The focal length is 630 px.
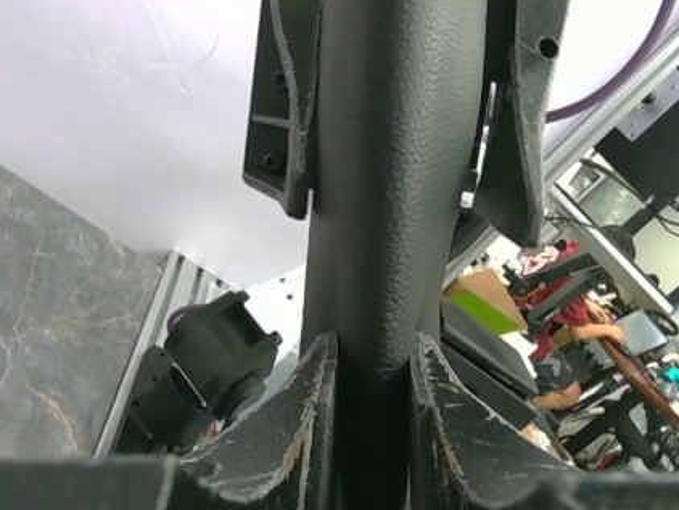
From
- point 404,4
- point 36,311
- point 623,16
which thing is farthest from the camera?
point 623,16

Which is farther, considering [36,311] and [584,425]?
[584,425]

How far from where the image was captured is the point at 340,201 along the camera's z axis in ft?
0.44

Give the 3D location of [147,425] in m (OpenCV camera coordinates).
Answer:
(-0.167, 0.149, 0.557)

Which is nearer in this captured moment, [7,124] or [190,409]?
[190,409]

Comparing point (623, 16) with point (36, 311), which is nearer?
point (36, 311)

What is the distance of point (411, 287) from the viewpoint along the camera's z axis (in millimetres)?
131

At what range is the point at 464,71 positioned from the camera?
0.13 m

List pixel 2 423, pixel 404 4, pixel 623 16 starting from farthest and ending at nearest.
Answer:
pixel 623 16
pixel 2 423
pixel 404 4

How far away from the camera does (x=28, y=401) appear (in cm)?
51.5

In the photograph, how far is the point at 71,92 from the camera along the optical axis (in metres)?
0.70

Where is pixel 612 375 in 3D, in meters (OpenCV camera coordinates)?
(1.471, 0.651, 3.289)

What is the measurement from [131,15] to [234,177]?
8.19 inches

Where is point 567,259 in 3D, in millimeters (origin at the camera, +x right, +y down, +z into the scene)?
(522, 11, 1414)

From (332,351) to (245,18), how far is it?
60.6 centimetres

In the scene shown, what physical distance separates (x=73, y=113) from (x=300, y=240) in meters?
0.30

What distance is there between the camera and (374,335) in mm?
130

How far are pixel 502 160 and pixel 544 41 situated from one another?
49 millimetres

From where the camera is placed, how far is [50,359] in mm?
566

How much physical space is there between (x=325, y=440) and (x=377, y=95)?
0.07 m

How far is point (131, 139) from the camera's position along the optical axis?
736 millimetres

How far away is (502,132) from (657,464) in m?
3.76

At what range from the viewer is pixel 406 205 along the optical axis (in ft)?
0.42
